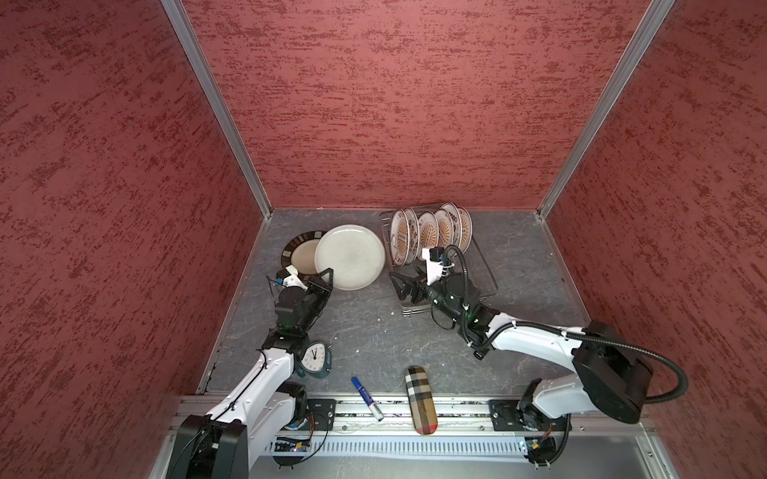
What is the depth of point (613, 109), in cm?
90.2
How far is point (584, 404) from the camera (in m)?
0.528
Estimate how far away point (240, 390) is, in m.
0.486
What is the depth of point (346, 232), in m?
0.886
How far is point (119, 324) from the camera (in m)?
0.593
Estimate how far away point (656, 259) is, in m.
0.743
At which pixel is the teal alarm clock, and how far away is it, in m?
(326, 371), 0.796 m
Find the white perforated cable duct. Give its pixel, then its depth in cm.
(321, 446), 70.6 cm
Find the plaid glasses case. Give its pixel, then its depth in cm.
(422, 406), 73.5 cm
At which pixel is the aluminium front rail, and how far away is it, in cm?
(451, 414), 76.5 cm
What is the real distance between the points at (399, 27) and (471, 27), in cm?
18.9
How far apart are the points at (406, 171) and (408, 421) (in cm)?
82.5
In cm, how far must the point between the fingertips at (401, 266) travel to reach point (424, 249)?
11.2
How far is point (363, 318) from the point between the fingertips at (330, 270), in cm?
20.7
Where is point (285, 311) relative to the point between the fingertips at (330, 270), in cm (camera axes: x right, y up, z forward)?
-4.8, -6.0, -22.6
